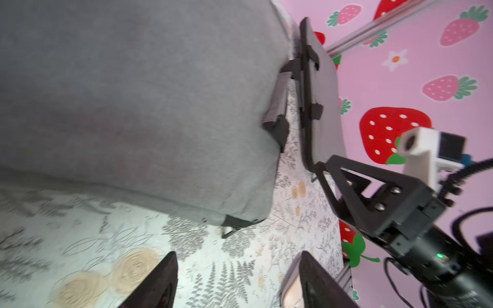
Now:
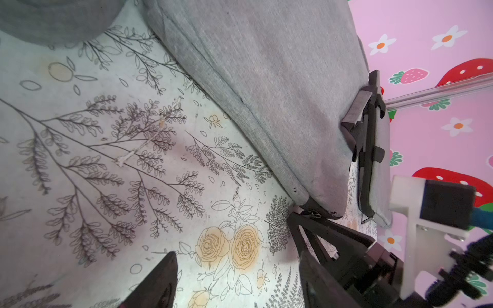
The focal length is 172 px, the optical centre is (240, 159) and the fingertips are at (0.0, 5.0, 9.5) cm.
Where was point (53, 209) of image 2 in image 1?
out of view
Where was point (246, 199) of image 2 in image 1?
[123, 223]
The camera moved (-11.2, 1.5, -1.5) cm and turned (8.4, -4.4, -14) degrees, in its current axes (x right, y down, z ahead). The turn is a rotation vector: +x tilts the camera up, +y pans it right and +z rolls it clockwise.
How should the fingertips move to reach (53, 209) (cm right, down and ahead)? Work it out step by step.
In image 1: out of view, so can't triangulate
Estimated depth ≈ 8.4 cm
Right of the camera ≈ -9.2 cm
Down from the camera ≈ 2.3 cm
From the fingertips = (right, down, depth) − fingertips = (-9.2, 2.3, 8.4) − (0.0, 5.0, 9.5) = (-9.2, -2.7, -1.1) cm
Is that point where the fingertips would close? no
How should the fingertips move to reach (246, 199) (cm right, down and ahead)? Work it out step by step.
In image 1: (123, 223)
Lens distortion: small
Without the rotation = (123, 223) rotated by (-8.4, 4.4, 14) degrees = (121, 219)
Disparity in x = 121 − 246 = -125 px
Pixels from centre = 121 − 240 = -119 px
Depth = (focal length × move right − pixels from centre × move ahead) / disparity = (172 × (-11.2) − (-119) × (-1.5)) / (-125) = (-1926.4 − 178.5) / (-125) = -2104.9 / (-125) = 16.8 cm
Right of the camera ≈ 0.5 cm
Down from the camera ≈ 3.6 cm
From the fingertips = (right, down, depth) − fingertips = (0.5, 3.6, 16.8) − (0.0, 5.0, 9.5) = (0.5, -1.4, 7.3) cm
Is that point where the fingertips would close? no
